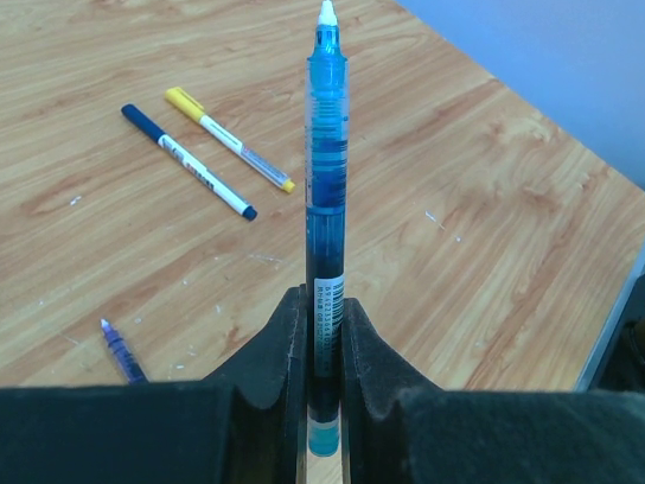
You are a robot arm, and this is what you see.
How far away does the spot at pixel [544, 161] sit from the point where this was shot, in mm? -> Its depth is about 531mm.
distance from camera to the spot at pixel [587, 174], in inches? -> 21.4in.
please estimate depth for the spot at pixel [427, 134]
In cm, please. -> It's about 49.2cm away.
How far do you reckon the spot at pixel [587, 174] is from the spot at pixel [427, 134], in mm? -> That's roughly 213mm.
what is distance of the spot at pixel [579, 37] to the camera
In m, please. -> I'd estimate 0.571m.
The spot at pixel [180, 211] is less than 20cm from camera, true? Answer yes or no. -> no
